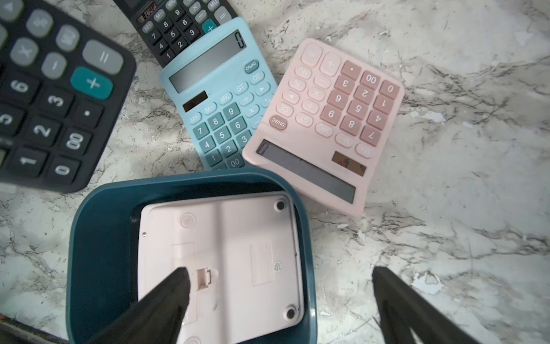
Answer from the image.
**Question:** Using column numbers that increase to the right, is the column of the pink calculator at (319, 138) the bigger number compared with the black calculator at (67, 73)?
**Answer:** Yes

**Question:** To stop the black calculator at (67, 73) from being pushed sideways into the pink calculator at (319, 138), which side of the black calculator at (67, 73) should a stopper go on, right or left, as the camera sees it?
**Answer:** Right

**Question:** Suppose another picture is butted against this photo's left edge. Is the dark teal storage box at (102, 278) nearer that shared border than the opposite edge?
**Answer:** Yes

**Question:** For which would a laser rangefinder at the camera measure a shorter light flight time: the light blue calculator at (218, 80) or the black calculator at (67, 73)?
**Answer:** The black calculator

